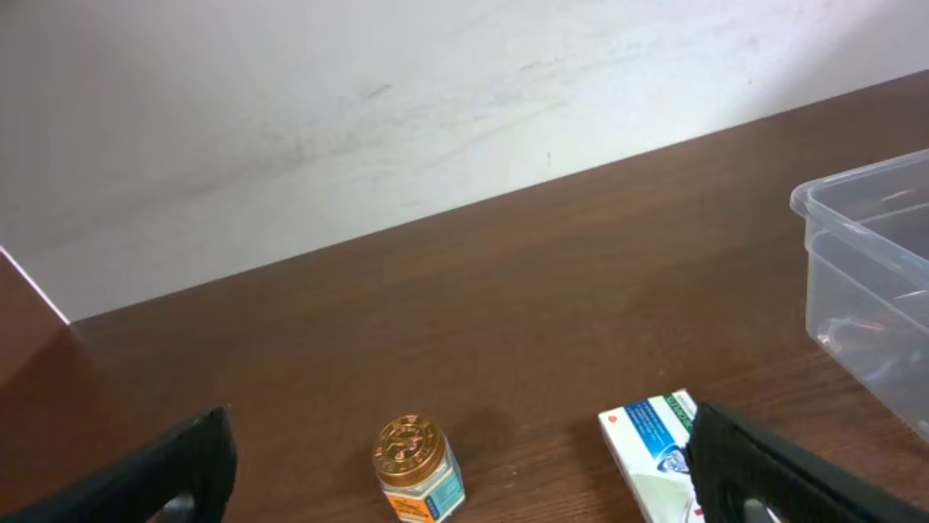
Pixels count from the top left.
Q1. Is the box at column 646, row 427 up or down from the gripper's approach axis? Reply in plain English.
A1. Go down.

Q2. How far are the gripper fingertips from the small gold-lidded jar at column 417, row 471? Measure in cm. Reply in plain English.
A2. approx 15.8cm

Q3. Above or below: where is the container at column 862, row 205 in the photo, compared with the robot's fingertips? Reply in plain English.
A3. In the photo, the container at column 862, row 205 is above the robot's fingertips.

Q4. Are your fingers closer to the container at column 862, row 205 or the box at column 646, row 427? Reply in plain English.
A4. I'd say the box.

